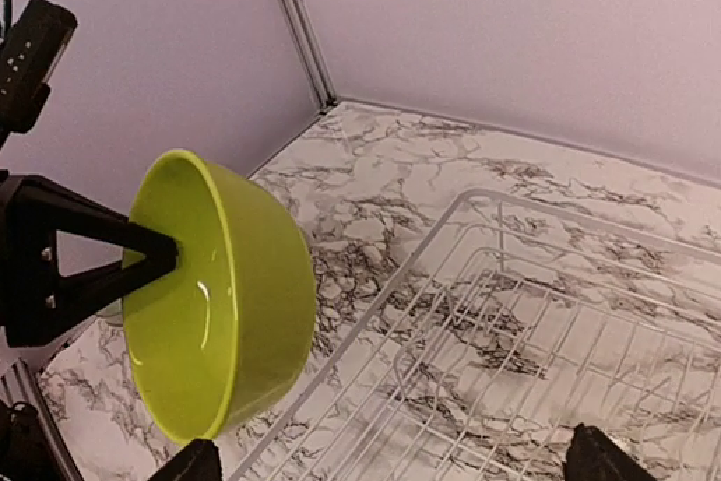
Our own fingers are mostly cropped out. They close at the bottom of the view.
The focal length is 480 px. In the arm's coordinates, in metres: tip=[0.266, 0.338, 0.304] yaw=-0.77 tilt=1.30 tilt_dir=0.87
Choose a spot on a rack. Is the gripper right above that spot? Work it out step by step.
Rack: at (534, 319)
Going straight down, the gripper lands: below the image
Offset right in the image ≈ 0.076 m
Offset up in the image ≈ 0.231 m
Image right, in the arm's axes = (cos(yaw), sin(yaw)) = (cos(-0.77), sin(-0.77)) = (0.718, -0.696)
Image up, in the arm's axes = (-sin(yaw), cos(yaw)) = (0.696, 0.718)
Move = offset right * image right + offset up * image up = 0.076 * (0.718, -0.696) + 0.231 * (0.696, 0.718) = (0.215, 0.113) m
New position = tip + move = (0.266, 0.338) + (0.215, 0.113) = (0.481, 0.451) m
Distance to move = sqrt(0.215^2 + 0.113^2) = 0.243 m
Lined up (within 0.02 m)? 0.243 >= 0.02, so no
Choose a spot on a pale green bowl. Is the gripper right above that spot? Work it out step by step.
Pale green bowl: at (218, 330)
Going straight down, the gripper lands: below the image
Offset right in the image ≈ -0.096 m
Offset up in the image ≈ 0.090 m
Image right, in the arm's axes = (cos(yaw), sin(yaw)) = (cos(-0.77), sin(-0.77)) = (0.718, -0.696)
Image up, in the arm's axes = (-sin(yaw), cos(yaw)) = (0.696, 0.718)
Move = offset right * image right + offset up * image up = -0.096 * (0.718, -0.696) + 0.090 * (0.696, 0.718) = (-0.006, 0.131) m
New position = tip + move = (0.266, 0.338) + (-0.006, 0.131) = (0.260, 0.469) m
Distance to move = sqrt((-0.006)^2 + 0.131^2) = 0.131 m
Lined up (within 0.02 m)? 0.131 >= 0.02, so no
